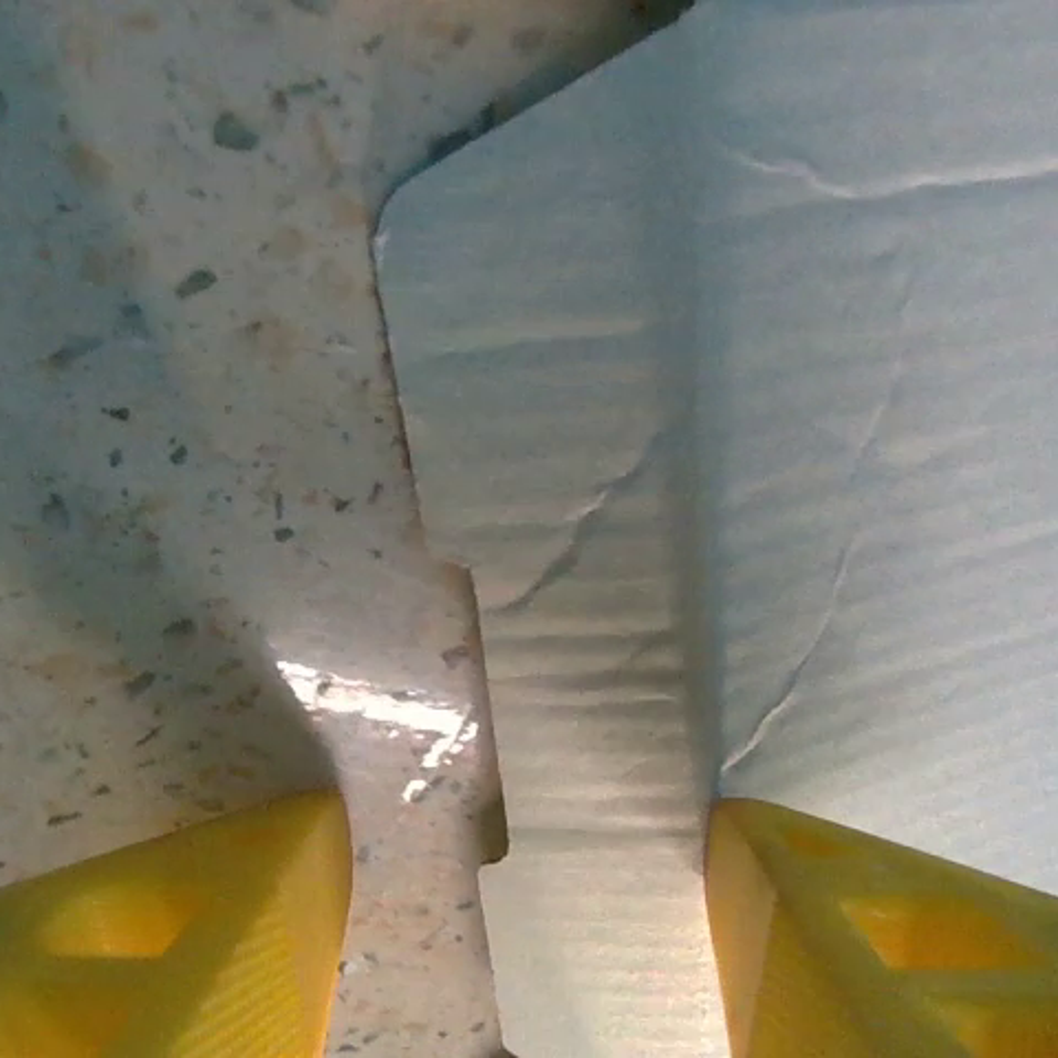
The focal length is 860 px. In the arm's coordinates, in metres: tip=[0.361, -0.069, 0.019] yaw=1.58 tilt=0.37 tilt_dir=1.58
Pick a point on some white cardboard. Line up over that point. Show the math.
White cardboard: pixel (900, 241)
Where the gripper would land: (500, 787)
Error right in the image: about 0.043 m
Error up in the image: about 0.059 m
Image right, in the arm's axes = (cos(yaw), sin(yaw)) = (cos(1.58), sin(1.58)) = (-0.009, 1.000)
Image up, in the arm's axes = (-sin(yaw), cos(yaw)) = (-1.000, -0.009)
Move = error right * image right + error up * image up = 0.043 * (-0.009, 1.000) + 0.059 * (-1.000, -0.009) = (-0.059, 0.042) m
New position = tip + move = (0.361, -0.069) + (-0.059, 0.042) = (0.302, -0.027) m
Distance to move = sqrt((-0.059)^2 + 0.042^2) = 0.072 m
Lined up before moving (within 0.02 m)? 0.072 >= 0.02, so no
